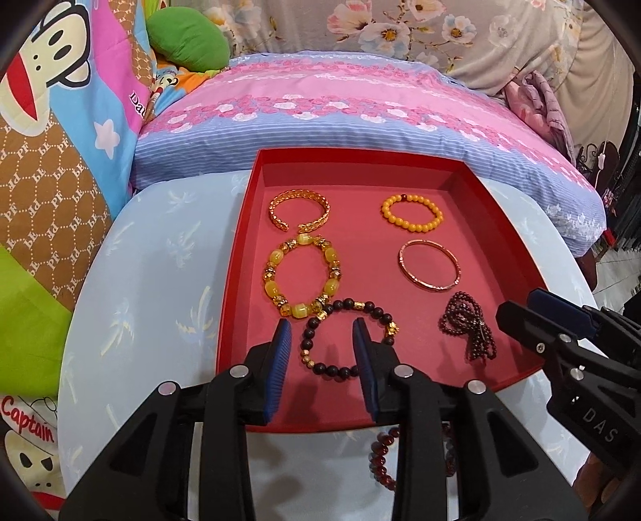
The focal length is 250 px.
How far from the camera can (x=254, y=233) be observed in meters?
0.208

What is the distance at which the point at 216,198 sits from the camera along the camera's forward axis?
25.8 centimetres

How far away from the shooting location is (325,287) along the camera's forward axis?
7.40 inches

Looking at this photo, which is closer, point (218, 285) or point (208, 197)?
point (218, 285)

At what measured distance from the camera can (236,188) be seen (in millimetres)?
268

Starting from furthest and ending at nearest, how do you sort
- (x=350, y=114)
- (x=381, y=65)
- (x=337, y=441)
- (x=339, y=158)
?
(x=381, y=65) → (x=350, y=114) → (x=339, y=158) → (x=337, y=441)

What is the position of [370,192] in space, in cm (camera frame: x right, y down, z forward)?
(5.7, -7.7, 26.9)

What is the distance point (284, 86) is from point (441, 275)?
48.8cm

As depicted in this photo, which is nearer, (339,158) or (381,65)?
(339,158)

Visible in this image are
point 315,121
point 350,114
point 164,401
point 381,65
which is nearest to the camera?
point 164,401

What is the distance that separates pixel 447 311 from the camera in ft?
0.587

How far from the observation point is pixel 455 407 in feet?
0.203

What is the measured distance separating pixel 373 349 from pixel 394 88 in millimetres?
644

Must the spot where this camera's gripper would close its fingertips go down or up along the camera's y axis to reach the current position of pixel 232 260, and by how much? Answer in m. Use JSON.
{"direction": "up", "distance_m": 0.034}

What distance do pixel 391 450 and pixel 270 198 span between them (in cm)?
25.2

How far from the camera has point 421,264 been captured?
0.211m

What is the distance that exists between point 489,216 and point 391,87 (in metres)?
0.496

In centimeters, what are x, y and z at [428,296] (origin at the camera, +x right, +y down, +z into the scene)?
(9.1, 3.0, 19.1)

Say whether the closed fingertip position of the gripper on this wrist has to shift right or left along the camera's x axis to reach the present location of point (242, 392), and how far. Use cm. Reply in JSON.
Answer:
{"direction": "left", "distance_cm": 2.5}

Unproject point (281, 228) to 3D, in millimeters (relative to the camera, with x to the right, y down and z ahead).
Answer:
(-36, -30, 227)

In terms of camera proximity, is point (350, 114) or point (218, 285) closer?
point (218, 285)

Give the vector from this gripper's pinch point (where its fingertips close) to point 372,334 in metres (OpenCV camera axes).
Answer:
(0.038, 0.019, 0.040)

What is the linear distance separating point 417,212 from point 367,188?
2.50 inches

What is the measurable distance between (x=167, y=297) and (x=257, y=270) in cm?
8.5

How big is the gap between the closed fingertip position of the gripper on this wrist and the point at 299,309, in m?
0.045

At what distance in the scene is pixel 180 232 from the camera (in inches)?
8.86

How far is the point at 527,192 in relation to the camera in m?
0.357
